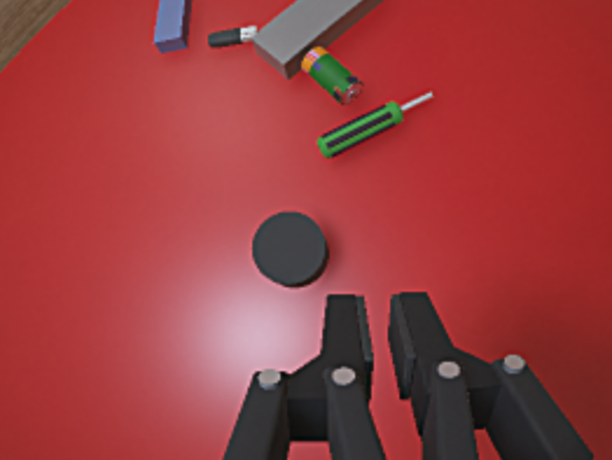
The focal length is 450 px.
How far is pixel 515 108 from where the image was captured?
35.1 cm

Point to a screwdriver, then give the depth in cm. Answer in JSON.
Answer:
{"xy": [365, 127], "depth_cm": 34.5}

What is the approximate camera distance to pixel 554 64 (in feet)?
1.161

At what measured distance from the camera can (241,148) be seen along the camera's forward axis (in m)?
0.378

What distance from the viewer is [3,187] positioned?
1.347ft

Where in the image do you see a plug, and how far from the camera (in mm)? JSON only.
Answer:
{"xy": [230, 36], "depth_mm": 392}

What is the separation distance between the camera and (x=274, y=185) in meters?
0.366

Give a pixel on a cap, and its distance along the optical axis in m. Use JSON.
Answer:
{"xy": [290, 248], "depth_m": 0.321}

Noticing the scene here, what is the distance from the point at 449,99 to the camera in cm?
36.1

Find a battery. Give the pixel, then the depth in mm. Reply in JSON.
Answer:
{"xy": [332, 75], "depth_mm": 353}

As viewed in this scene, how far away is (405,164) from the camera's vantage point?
354 mm

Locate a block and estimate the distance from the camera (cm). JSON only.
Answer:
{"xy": [321, 17], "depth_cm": 36.6}
